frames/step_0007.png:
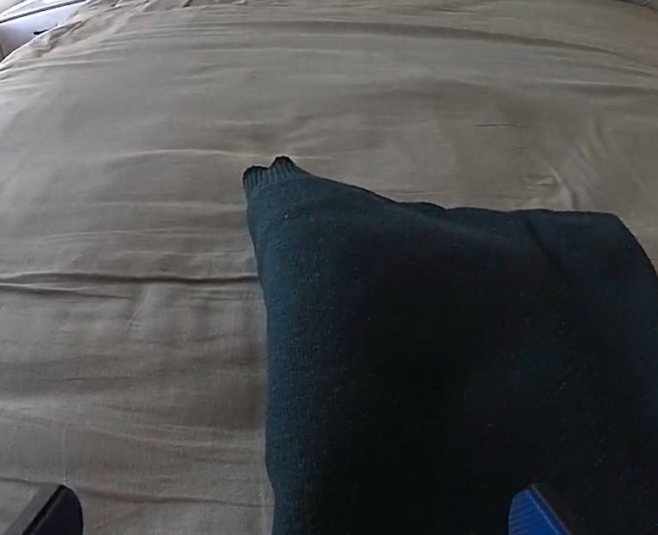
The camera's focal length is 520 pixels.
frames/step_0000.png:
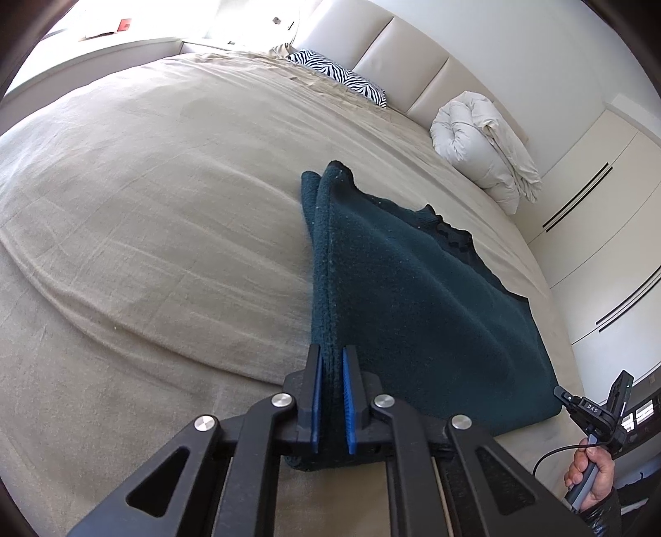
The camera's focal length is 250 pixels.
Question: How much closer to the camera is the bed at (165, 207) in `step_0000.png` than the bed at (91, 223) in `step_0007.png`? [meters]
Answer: 0.216 meters

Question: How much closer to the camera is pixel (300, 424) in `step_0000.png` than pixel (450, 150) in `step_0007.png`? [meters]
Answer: 0.360 meters

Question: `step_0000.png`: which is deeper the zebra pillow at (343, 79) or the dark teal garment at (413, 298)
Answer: the zebra pillow

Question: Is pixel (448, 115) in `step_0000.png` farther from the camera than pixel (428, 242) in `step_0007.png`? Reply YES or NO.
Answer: YES

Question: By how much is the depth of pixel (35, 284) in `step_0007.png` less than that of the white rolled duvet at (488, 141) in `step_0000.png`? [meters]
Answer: 0.569 meters

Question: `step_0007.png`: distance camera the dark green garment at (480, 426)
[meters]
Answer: 0.198 meters

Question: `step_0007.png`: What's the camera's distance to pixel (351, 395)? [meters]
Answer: 0.191 meters

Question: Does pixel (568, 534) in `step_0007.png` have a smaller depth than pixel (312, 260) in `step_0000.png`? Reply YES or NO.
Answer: YES

